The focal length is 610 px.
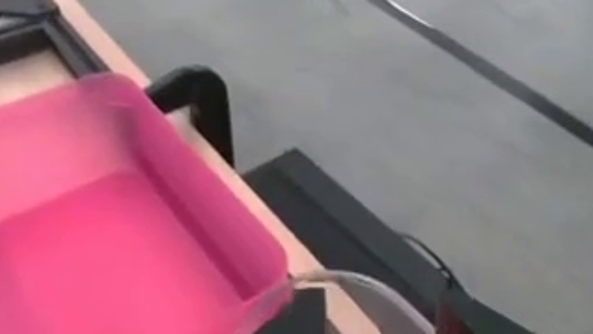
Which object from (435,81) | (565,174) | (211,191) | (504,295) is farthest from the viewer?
(435,81)

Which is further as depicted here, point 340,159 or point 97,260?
point 340,159

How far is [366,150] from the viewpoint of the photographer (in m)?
1.71

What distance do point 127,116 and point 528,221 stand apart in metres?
1.35

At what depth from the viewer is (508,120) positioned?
5.998 feet

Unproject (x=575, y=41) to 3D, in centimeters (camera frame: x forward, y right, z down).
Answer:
(220.0, 102.4, -45.7)

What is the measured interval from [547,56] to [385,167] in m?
0.88

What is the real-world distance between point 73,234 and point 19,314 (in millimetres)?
57

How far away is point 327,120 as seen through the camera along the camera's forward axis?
180.2 centimetres

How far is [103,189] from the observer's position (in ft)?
1.27

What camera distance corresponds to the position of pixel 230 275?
337mm

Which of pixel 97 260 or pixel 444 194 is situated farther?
pixel 444 194

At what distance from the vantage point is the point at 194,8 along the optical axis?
2.28 m

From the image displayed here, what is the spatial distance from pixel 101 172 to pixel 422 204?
1252mm

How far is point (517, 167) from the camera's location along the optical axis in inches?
65.71

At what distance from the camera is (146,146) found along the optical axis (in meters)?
0.38

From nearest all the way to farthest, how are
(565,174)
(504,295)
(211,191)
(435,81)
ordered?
(211,191)
(504,295)
(565,174)
(435,81)

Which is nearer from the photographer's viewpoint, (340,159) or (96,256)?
(96,256)

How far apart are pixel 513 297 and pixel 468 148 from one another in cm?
52.2

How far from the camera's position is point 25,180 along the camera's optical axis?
369 mm

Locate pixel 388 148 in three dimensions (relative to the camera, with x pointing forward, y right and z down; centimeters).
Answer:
(171.5, 26.3, -5.1)

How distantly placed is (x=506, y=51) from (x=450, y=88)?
0.36 m

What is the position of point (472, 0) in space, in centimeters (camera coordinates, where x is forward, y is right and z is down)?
(242.4, 70.4, -65.8)
